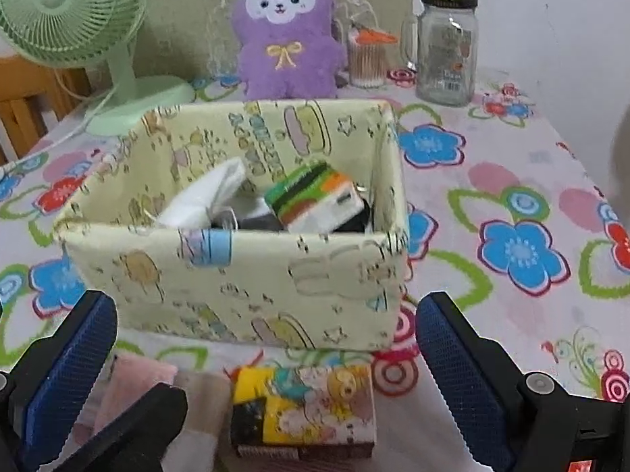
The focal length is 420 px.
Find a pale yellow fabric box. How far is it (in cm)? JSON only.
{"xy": [242, 282], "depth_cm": 20.4}
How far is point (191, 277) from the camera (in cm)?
20.8
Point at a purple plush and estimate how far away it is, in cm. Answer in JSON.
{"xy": [285, 25], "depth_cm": 48.5}
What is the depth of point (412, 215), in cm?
32.9
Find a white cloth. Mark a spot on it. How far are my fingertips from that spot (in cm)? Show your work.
Where the fingertips would meet: pixel (268, 298), depth ≈ 12.9 cm
White cloth: pixel (201, 194), depth ≈ 26.8 cm
Ahead = object depth − fingertip depth = 26.8 − 12.9 = 13.9 cm
Right of the fingertips ≈ -4.2 cm
Down from the fingertips ≈ -2.9 cm
Total distance = √(ahead² + right² + down²) = √(13.9² + (-4.2)² + (-2.9)²) = 14.8 cm
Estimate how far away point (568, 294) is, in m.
0.234
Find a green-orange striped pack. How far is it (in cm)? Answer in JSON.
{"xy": [312, 198], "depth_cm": 26.3}
